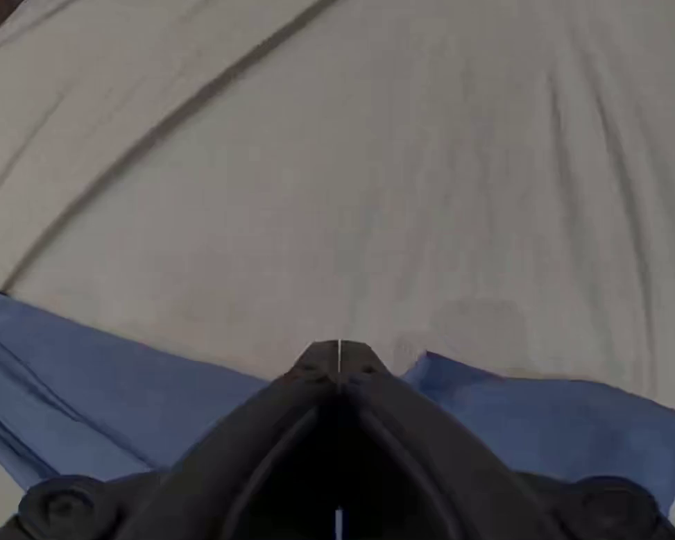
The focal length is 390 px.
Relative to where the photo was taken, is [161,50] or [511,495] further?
[161,50]

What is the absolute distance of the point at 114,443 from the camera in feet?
0.739

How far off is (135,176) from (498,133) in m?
0.322

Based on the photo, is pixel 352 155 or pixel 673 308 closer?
pixel 673 308

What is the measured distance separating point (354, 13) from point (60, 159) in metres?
0.384

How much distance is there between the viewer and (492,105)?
29.0 centimetres

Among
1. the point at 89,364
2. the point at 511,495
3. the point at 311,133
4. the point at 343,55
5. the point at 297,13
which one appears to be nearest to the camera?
the point at 511,495

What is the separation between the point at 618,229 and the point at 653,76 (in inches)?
7.71

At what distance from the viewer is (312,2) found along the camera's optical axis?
403 millimetres

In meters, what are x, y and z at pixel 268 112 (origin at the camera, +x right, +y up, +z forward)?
(-0.063, 0.140, 0.332)

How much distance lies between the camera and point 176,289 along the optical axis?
0.275m

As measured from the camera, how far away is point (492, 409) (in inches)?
7.69

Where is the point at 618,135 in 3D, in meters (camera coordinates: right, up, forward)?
(0.231, 0.097, 0.256)

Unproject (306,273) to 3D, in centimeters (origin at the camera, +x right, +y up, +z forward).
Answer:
(-2.0, -0.3, 26.2)

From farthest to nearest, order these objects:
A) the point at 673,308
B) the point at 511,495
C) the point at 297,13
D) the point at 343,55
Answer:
1. the point at 297,13
2. the point at 343,55
3. the point at 673,308
4. the point at 511,495

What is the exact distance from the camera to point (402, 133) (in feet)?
0.966

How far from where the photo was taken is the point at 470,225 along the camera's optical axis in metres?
0.254

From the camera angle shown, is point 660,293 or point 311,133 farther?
point 311,133

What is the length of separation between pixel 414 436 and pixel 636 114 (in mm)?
345

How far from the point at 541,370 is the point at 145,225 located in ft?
1.011

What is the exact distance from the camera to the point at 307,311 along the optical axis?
0.251m

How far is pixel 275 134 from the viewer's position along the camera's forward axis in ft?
1.047

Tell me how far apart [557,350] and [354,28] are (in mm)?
362
